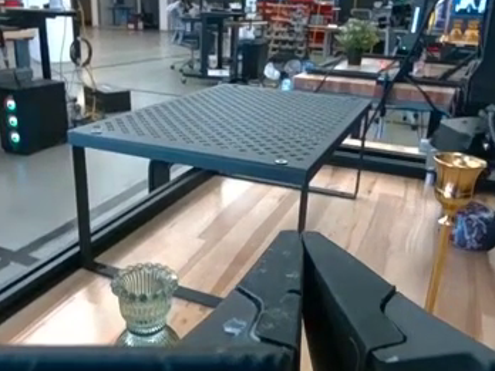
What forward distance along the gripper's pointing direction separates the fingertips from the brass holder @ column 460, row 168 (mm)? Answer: 175 mm
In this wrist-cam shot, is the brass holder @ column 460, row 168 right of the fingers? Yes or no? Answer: Yes
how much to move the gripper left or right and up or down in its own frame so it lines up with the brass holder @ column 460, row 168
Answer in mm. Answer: Right: 114 mm, then down: 34 mm
